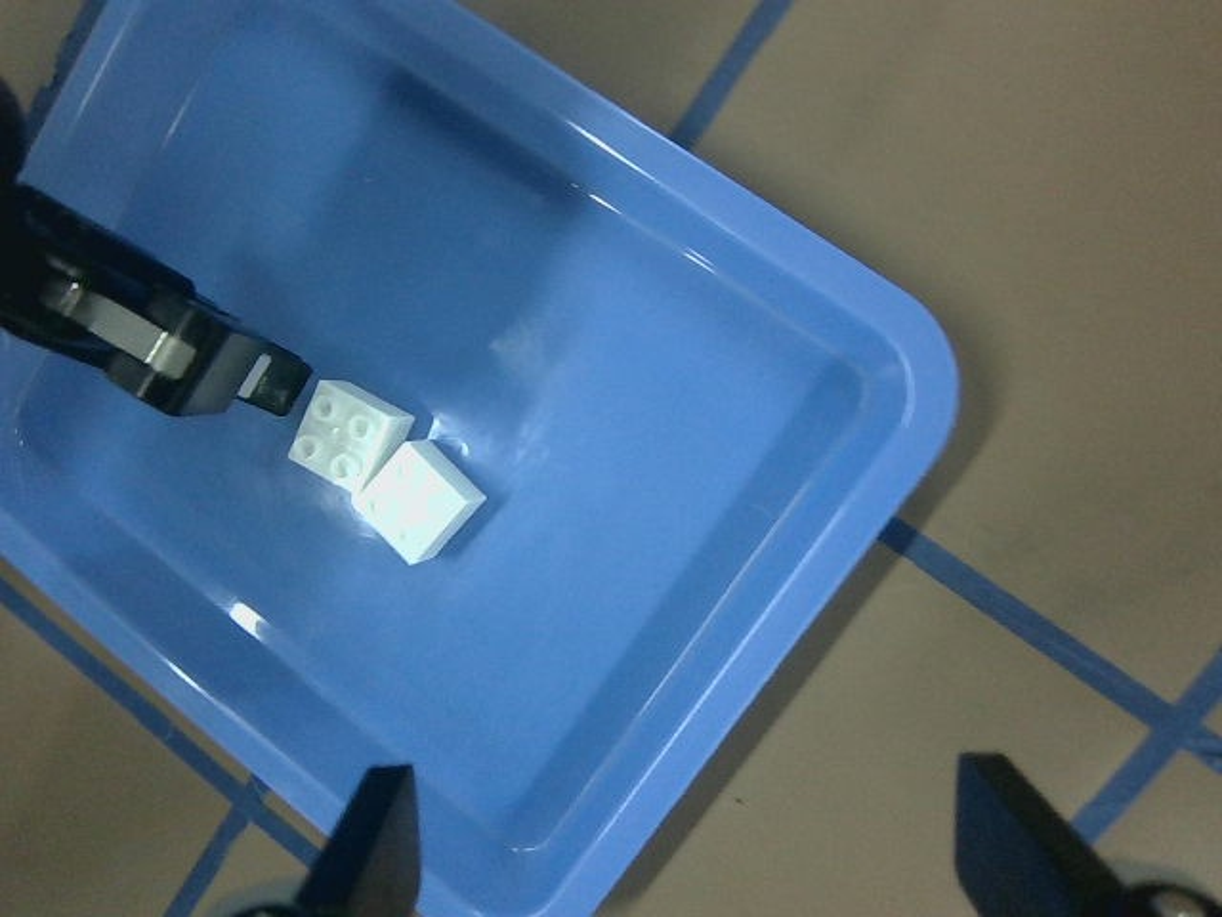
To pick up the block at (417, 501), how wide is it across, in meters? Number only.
0.036
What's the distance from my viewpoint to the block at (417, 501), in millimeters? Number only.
311
